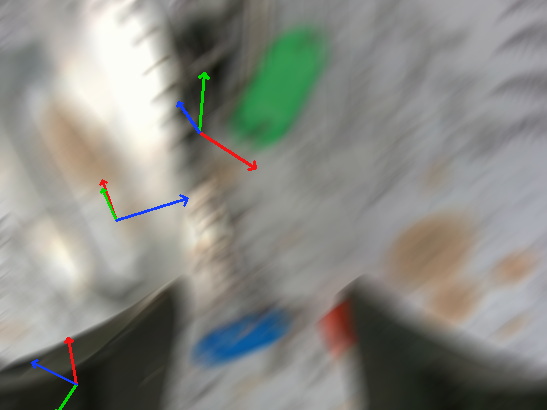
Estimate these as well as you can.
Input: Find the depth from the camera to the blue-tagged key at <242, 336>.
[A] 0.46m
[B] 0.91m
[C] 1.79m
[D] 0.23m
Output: [D]
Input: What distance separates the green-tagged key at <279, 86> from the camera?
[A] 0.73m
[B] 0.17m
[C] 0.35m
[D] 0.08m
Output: [B]
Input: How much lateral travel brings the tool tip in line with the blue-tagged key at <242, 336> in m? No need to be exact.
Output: 0.01m to the left
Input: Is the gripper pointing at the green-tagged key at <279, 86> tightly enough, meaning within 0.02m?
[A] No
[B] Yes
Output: [A]
